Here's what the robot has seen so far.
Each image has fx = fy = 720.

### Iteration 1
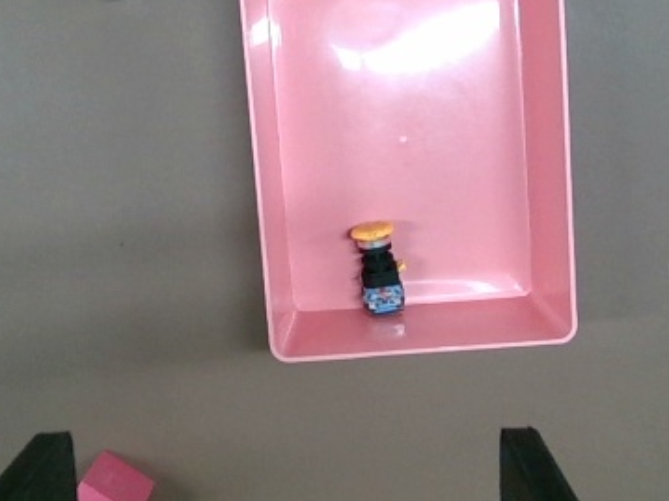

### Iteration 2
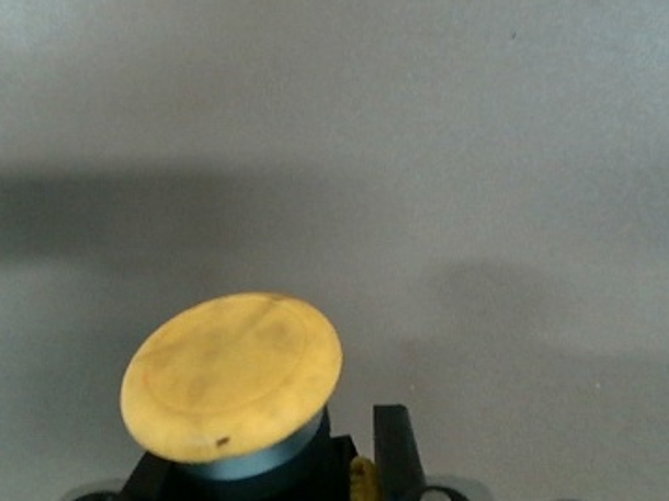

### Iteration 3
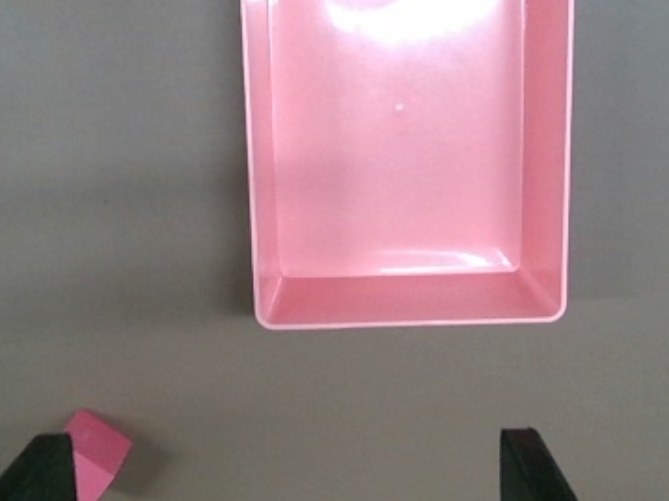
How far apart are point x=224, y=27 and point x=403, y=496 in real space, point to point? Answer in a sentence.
I get 47.4 cm.
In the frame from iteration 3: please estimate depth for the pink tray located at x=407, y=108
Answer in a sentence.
That's 62.1 cm.
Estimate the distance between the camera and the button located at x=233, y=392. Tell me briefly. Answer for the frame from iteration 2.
12.4 cm or so.
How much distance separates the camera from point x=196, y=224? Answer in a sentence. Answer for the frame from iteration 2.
It's about 24.7 cm away.
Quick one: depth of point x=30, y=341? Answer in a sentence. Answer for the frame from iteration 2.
It's about 26.8 cm away.
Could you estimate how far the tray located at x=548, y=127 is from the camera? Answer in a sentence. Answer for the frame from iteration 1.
The depth is 57.6 cm.
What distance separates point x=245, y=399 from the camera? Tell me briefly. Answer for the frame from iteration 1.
69.7 cm or so.
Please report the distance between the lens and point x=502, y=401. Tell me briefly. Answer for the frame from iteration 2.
Depth: 24.2 cm.
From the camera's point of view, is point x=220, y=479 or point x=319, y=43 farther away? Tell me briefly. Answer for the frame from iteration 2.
Farther: point x=319, y=43
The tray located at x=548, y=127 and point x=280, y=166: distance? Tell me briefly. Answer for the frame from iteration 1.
Approximately 23.4 cm.
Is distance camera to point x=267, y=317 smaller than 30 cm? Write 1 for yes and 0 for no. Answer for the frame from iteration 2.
1
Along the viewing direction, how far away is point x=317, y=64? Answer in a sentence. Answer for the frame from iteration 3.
It's about 61.1 cm away.
